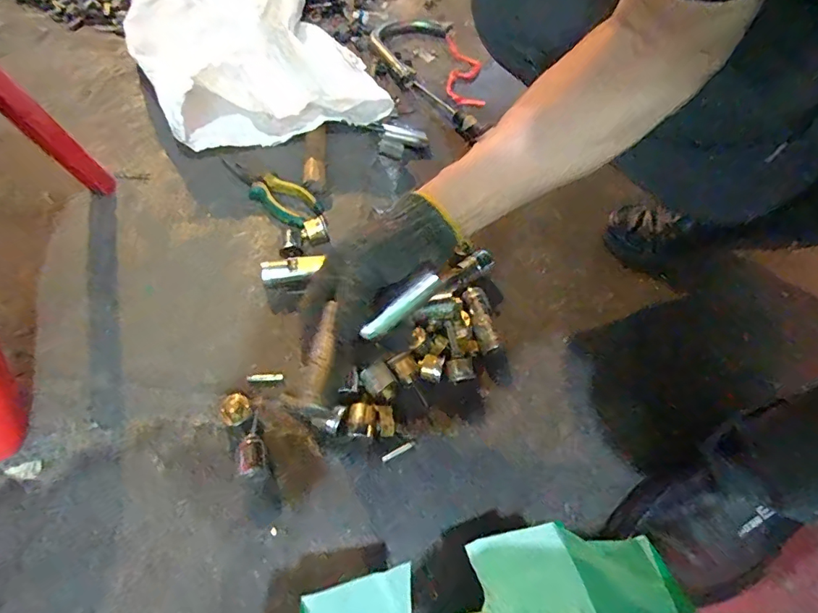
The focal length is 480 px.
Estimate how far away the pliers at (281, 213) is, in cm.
59.4
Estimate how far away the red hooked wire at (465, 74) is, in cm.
84.5
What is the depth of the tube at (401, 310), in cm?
38.9
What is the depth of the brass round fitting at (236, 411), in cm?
45.4
